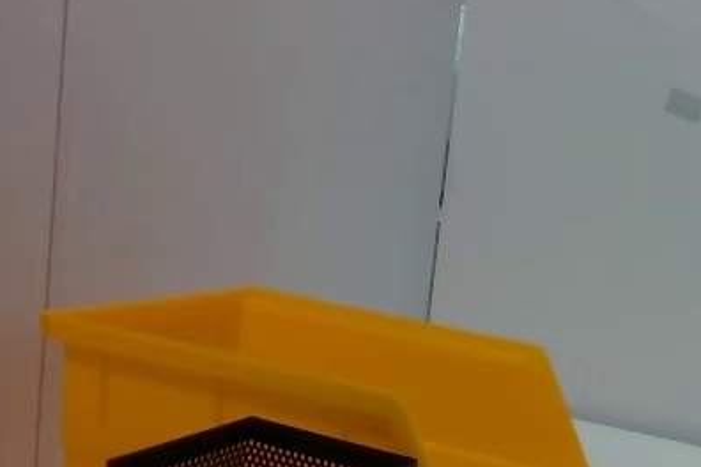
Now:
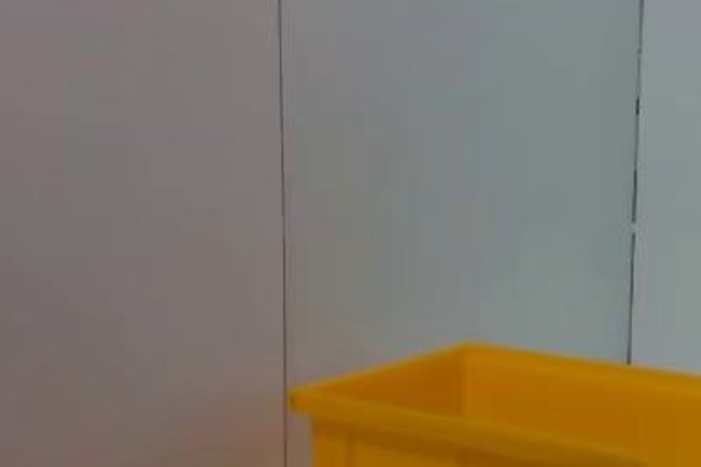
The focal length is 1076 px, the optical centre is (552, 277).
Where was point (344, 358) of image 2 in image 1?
[115, 291]
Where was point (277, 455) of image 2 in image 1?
[30, 384]
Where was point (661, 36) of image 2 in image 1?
[482, 9]
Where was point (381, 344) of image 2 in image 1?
[158, 281]
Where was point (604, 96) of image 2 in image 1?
[420, 61]
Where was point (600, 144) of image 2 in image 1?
[413, 108]
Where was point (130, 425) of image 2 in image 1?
out of view
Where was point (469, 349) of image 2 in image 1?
[249, 292]
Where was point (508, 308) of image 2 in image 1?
[302, 261]
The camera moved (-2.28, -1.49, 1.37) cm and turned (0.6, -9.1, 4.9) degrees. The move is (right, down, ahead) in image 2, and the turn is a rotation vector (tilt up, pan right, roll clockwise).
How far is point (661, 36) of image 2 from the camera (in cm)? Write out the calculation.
Same point in image 1: (482, 9)
Lens distortion: small
With the camera's turn undone = (482, 9) rotated by (-0.6, 9.1, -4.9) degrees = (631, 20)
Disparity in x = 631 − 661 = -30 px
Pixels from centre = 631 − 552 = 79 px
Depth = (focal length × move right − pixels from centre × move ahead) / disparity = (1076 × (-2.28) − 79 × 1.37) / (-30) = (-2453.28 − 108.23) / (-30) = -2561.51 / (-30) = 85.4 cm
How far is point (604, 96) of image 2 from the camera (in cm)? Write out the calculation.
Same point in image 1: (420, 61)
Lens distortion: small
With the camera's turn undone = (420, 61) rotated by (-0.6, 9.1, -4.9) degrees = (574, 79)
Disparity in x = 574 − 604 = -30 px
Pixels from centre = 574 − 552 = 22 px
Depth = (focal length × move right − pixels from centre × move ahead) / disparity = (1076 × (-2.28) − 22 × 1.37) / (-30) = (-2453.28 − 30.14) / (-30) = -2483.42 / (-30) = 82.8 cm
